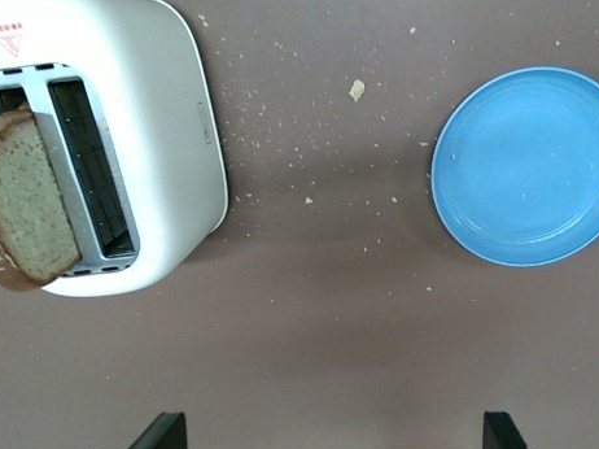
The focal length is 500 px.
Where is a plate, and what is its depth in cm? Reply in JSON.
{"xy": [533, 169], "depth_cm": 50.7}
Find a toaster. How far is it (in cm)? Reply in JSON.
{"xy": [103, 61], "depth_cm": 32.6}
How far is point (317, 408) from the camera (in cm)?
61.5
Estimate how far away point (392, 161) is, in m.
0.509
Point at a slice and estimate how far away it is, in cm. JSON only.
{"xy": [5, 197], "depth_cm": 30.3}
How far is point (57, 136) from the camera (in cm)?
34.6
